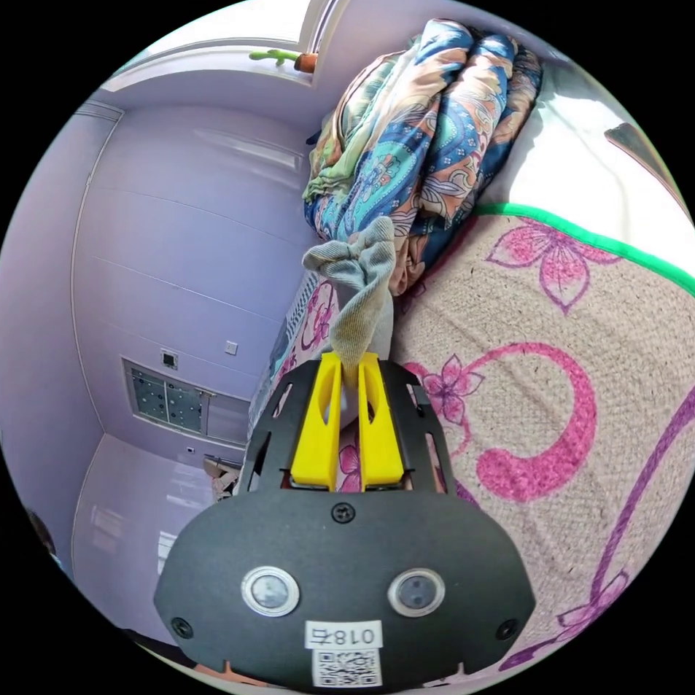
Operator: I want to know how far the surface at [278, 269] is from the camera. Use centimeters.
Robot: 130.5 centimeters
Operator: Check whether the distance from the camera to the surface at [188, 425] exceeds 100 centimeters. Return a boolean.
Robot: true
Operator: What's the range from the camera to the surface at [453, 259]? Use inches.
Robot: 8.4 inches
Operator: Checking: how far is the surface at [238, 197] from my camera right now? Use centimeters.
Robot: 100.5 centimeters
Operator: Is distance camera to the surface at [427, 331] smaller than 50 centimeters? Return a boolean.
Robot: true
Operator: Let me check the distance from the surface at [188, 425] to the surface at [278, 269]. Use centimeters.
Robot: 202.2 centimeters
